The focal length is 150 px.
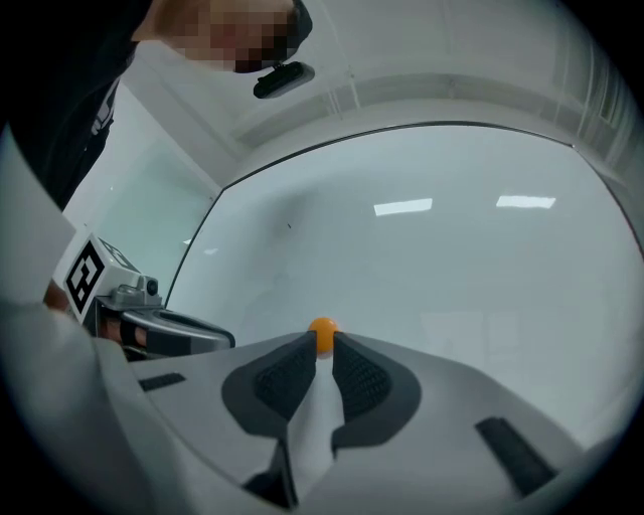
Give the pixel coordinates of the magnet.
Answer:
(323, 333)

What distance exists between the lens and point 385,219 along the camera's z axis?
0.167 meters

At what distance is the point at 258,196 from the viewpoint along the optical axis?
32.5 centimetres

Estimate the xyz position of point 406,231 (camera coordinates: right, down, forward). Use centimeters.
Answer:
(8.9, -2.6, 15.1)

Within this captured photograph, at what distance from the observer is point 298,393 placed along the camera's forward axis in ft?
0.252

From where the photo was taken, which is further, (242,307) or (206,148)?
(206,148)

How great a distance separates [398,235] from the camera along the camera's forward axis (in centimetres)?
15.2

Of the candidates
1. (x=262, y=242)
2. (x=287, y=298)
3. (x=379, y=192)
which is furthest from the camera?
(x=262, y=242)

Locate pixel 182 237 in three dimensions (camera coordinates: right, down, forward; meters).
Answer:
(-1.324, -0.172, 1.121)

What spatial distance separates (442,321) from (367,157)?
0.881 ft

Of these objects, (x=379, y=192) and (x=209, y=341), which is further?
(x=379, y=192)

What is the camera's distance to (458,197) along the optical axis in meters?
0.142

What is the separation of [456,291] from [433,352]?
0.185ft

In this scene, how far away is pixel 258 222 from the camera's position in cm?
26.9

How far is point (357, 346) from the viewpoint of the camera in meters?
0.084

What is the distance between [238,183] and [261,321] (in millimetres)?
486

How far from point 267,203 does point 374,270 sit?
0.249 metres

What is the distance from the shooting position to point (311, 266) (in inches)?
6.96
